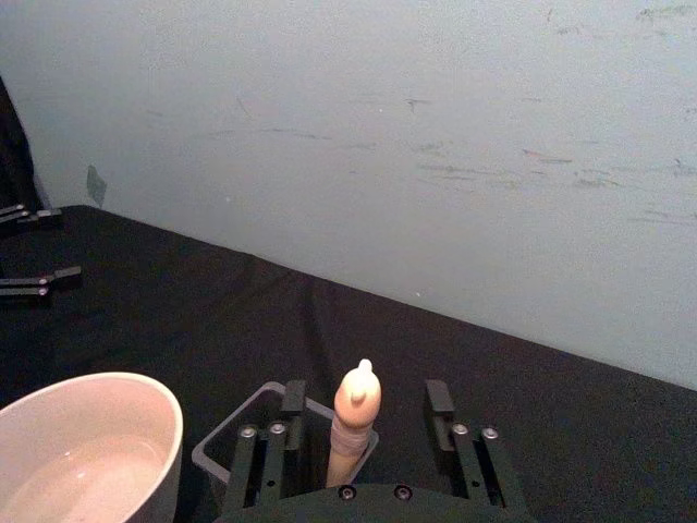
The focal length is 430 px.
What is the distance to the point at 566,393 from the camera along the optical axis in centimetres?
36.2

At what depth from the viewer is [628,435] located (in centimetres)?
32.8

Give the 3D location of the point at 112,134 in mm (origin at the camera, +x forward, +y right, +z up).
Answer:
(673, -369, 201)

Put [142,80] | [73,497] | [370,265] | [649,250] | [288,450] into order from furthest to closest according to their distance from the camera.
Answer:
[142,80]
[370,265]
[649,250]
[73,497]
[288,450]

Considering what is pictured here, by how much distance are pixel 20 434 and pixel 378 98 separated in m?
0.39

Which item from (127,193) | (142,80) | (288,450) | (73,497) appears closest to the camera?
(288,450)

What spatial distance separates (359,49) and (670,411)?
410mm

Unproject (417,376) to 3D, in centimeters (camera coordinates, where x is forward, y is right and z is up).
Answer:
(38.8, 6.5, -10.4)

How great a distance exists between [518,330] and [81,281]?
0.41 metres

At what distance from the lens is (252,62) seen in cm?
47.5

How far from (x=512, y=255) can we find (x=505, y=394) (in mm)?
130

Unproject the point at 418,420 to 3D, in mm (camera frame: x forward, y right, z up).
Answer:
(351, 60, -130)

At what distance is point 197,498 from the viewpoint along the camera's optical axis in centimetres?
29.9

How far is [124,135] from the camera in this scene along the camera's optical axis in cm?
65.7

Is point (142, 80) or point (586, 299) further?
point (142, 80)

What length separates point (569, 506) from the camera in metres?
0.29

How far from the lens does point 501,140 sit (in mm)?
371

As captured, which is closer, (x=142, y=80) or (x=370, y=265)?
(x=370, y=265)

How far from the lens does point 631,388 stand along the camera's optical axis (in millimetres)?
362

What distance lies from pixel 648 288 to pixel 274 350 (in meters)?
0.34

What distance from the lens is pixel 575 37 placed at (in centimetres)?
31.3

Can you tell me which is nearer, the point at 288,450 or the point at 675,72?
the point at 288,450

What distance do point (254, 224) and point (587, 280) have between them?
40.2 cm
